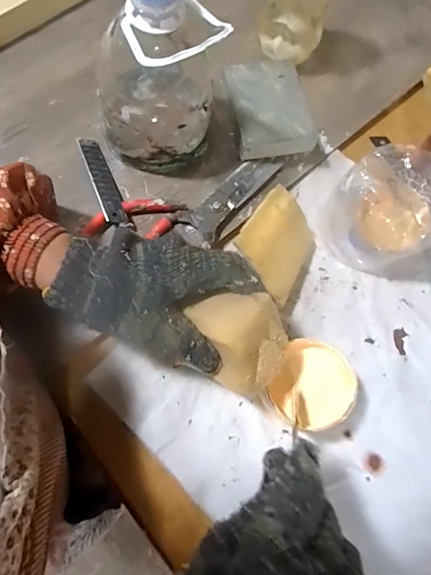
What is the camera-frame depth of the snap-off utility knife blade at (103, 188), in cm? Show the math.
Opposite edges: (88, 139), (120, 226)
Physical span parallel to the image plane ≈ 8.5 cm
Apparent span = √((120 − 88)² + (226 − 139)²) = 93 px
Focal length ≈ 440 px
Depth = focal length × physical span / apparent span = 440 × 8.5 / 93 = 40.2 cm
